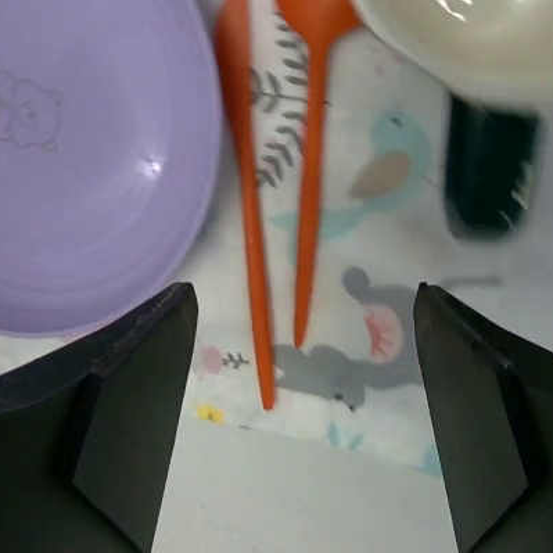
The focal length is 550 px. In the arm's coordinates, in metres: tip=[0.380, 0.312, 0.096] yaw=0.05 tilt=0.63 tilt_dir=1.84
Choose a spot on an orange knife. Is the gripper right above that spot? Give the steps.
Orange knife: pixel (248, 207)
Going straight down, the gripper lands at: (336, 219)
Error right in the picture ≈ -0.037 m
Error up in the picture ≈ 0.005 m
Picture right, in the arm's axes = (cos(yaw), sin(yaw)) = (cos(0.05), sin(0.05)) = (0.999, 0.050)
Picture up, in the arm's axes = (-sin(yaw), cos(yaw)) = (-0.050, 0.999)
Move = error right × picture right + error up × picture up = -0.037 × (0.999, 0.050) + 0.005 × (-0.050, 0.999) = (-0.037, 0.003) m
Target = tip + move = (0.380, 0.312) + (-0.037, 0.003) = (0.343, 0.315) m
Distance to move = √((-0.037)² + 0.003²) = 0.037 m
Lined up (within 0.02 m)? 0.037 ≥ 0.02, so no
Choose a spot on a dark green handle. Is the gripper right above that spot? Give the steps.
Dark green handle: pixel (491, 165)
Going straight down, the gripper lands at: (336, 219)
Error right in the picture ≈ 0.045 m
Error up in the picture ≈ 0.038 m
Picture right, in the arm's axes = (cos(yaw), sin(yaw)) = (cos(0.05), sin(0.05)) = (0.999, 0.050)
Picture up, in the arm's axes = (-sin(yaw), cos(yaw)) = (-0.050, 0.999)
Move = error right × picture right + error up × picture up = 0.045 × (0.999, 0.050) + 0.038 × (-0.050, 0.999) = (0.043, 0.040) m
Target = tip + move = (0.380, 0.312) + (0.043, 0.040) = (0.423, 0.352) m
Distance to move = √(0.043² + 0.040²) = 0.059 m
Lined up (within 0.02 m)? 0.059 ≥ 0.02, so no
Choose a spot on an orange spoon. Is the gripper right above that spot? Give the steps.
Orange spoon: pixel (311, 96)
Going straight down, the gripper lands at: (336, 219)
Error right in the picture ≈ -0.009 m
Error up in the picture ≈ 0.051 m
Picture right, in the arm's axes = (cos(yaw), sin(yaw)) = (cos(0.05), sin(0.05)) = (0.999, 0.050)
Picture up, in the arm's axes = (-sin(yaw), cos(yaw)) = (-0.050, 0.999)
Move = error right × picture right + error up × picture up = -0.009 × (0.999, 0.050) + 0.051 × (-0.050, 0.999) = (-0.012, 0.050) m
Target = tip + move = (0.380, 0.312) + (-0.012, 0.050) = (0.368, 0.362) m
Distance to move = √((-0.012)² + 0.050²) = 0.051 m
Lined up (within 0.02 m)? 0.051 ≥ 0.02, so no
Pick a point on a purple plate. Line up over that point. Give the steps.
Purple plate: pixel (18, 111)
Going straight down, the gripper lands at: (336, 219)
Error right in the picture ≈ -0.140 m
Error up in the picture ≈ 0.045 m
Picture right, in the arm's axes = (cos(yaw), sin(yaw)) = (cos(0.05), sin(0.05)) = (0.999, 0.050)
Picture up, in the arm's axes = (-sin(yaw), cos(yaw)) = (-0.050, 0.999)
Move = error right × picture right + error up × picture up = -0.140 × (0.999, 0.050) + 0.045 × (-0.050, 0.999) = (-0.142, 0.038) m
Target = tip + move = (0.380, 0.312) + (-0.142, 0.038) = (0.238, 0.350) m
Distance to move = √((-0.142)² + 0.038²) = 0.147 m
Lined up before the move (within 0.02 m)? 0.147 ≥ 0.02, so no
